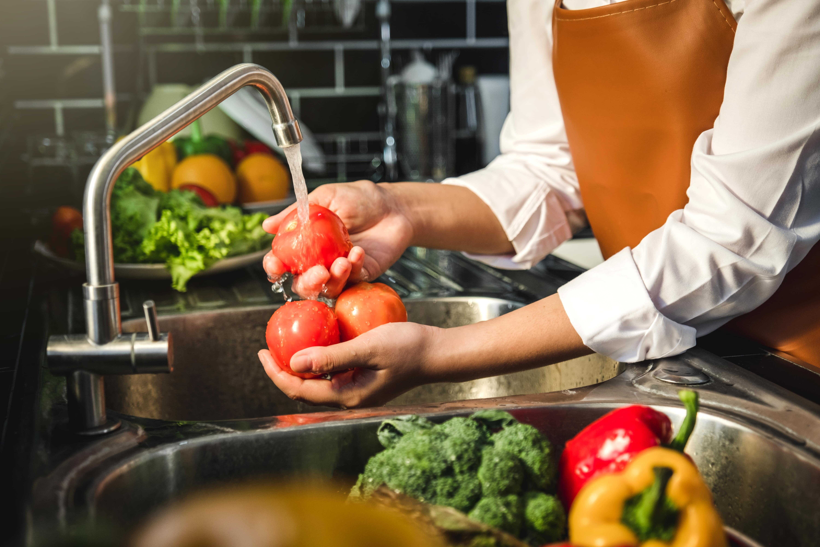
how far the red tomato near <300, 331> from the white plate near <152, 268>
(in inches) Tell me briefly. ~14.2 inches
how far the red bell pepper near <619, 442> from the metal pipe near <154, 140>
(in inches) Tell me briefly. ~16.5 inches
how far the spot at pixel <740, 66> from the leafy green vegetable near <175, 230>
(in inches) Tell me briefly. ~26.5 inches
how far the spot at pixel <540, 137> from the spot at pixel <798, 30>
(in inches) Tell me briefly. ~16.5 inches
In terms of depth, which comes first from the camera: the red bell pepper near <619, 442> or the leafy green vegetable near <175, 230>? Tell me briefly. The red bell pepper, by the look of it.
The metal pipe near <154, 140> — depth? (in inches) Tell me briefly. I'd estimate 34.3 inches.
